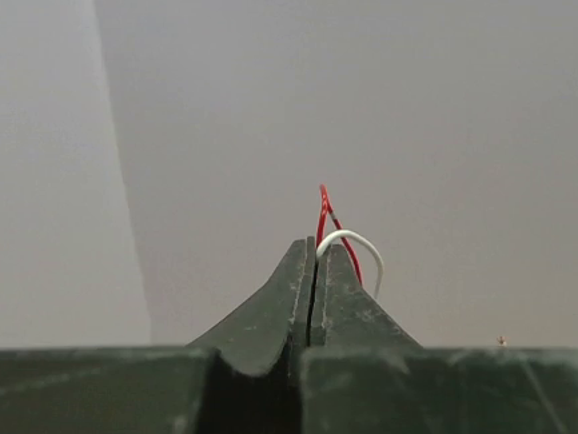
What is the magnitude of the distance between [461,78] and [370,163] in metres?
0.152

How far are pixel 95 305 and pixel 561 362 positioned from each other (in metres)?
0.719

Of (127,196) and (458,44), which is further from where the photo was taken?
(127,196)

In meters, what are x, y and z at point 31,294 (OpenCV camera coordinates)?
(-0.269, 0.081, 0.578)

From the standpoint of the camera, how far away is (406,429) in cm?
3.1

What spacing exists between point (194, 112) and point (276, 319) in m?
0.617

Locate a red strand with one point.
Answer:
[326, 200]

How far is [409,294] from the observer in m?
0.714

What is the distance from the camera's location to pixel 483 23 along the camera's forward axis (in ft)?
1.853

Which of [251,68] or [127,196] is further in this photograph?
[127,196]

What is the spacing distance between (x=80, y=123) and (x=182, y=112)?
0.406ft

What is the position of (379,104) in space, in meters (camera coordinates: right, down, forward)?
(0.111, -0.137, 0.625)

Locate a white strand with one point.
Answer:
(353, 235)

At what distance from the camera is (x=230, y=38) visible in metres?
0.631

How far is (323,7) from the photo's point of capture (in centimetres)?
59.5

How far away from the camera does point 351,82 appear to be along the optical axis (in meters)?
0.620

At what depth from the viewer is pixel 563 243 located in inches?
25.29

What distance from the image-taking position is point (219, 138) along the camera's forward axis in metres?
0.683

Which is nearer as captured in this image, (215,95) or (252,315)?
(252,315)
